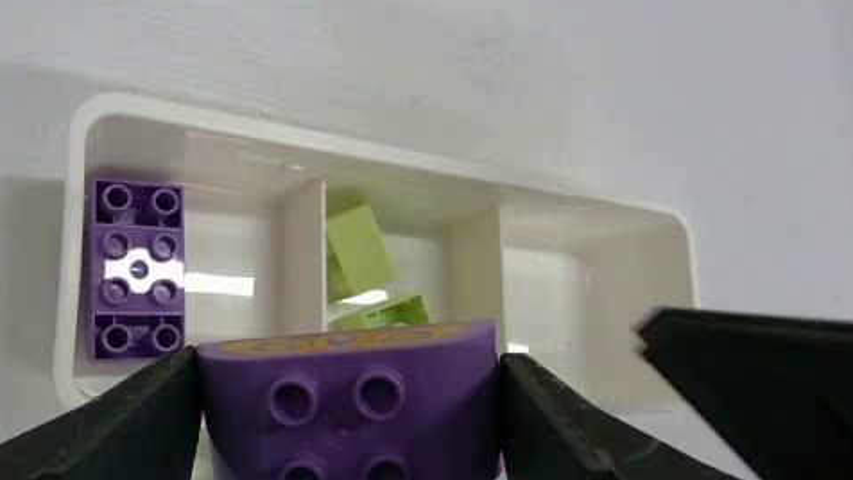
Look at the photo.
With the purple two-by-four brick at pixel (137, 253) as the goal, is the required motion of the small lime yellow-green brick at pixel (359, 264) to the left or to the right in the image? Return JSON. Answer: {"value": "left"}
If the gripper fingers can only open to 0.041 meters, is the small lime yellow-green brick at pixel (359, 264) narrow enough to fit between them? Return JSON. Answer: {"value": true}
